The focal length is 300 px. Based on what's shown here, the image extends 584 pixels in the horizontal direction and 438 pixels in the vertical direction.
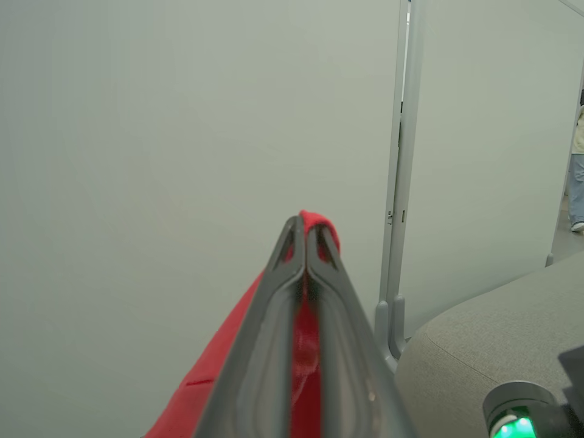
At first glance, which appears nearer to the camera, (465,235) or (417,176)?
(417,176)

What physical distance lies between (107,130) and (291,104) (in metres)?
0.33

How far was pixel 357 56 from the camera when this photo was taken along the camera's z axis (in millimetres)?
639

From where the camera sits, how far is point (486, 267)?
1062 millimetres

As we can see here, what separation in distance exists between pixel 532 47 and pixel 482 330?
38.51 inches

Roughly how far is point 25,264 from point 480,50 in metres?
1.16

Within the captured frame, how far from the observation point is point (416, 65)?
28.36 inches

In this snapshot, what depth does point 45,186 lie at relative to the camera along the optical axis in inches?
17.34

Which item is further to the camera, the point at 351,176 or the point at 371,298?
the point at 371,298

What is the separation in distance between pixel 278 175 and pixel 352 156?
19.8 cm

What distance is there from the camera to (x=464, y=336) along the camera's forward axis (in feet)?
1.71

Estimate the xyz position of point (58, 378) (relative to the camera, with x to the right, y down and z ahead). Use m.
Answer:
(-0.405, 0.277, 0.509)

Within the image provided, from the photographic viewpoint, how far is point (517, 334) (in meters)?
0.50

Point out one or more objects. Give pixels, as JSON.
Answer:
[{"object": "red cloth", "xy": [211, 378]}]

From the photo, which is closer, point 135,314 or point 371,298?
point 135,314

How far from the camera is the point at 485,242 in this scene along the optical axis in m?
1.02

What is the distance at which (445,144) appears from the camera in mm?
828

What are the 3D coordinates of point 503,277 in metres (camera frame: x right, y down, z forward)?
(0.815, 0.224, 1.128)
